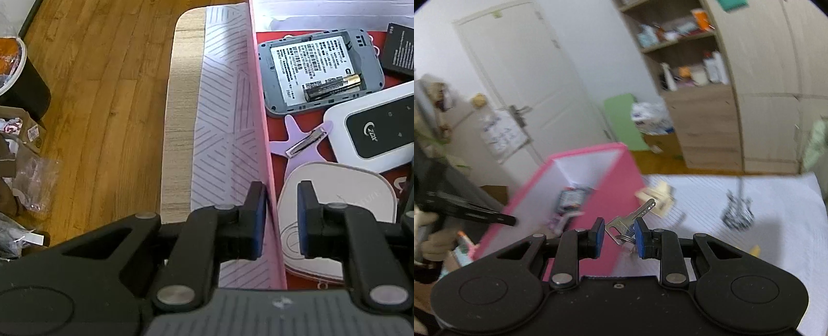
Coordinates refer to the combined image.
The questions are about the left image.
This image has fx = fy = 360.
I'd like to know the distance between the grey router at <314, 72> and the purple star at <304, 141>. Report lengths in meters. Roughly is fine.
0.06 m
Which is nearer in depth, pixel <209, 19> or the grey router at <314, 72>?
The grey router at <314, 72>
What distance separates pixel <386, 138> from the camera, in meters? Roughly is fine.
0.23 m
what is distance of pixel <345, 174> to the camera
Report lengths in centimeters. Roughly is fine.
22 cm
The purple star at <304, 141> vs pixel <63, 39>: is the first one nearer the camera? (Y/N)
Y
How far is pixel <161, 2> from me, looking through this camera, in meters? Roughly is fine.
1.29 m
